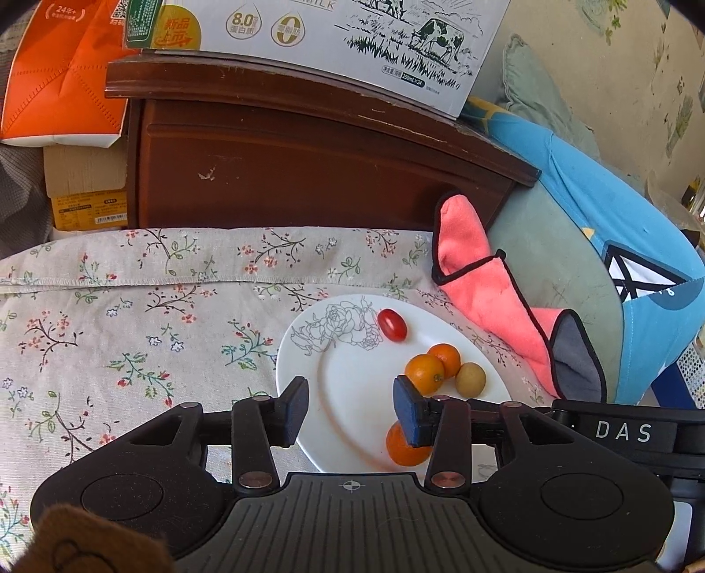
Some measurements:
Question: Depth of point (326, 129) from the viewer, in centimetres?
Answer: Somewhere near 25.2 cm.

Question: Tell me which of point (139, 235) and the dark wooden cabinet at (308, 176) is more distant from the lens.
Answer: The dark wooden cabinet at (308, 176) is farther.

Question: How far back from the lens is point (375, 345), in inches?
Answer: Roughly 10.7 in from the viewpoint.

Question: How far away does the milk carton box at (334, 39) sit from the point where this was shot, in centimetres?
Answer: It's roughly 23.1 cm from the lens.

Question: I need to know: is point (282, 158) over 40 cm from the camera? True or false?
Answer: false

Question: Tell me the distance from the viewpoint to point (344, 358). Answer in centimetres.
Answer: The depth is 25.0 cm.

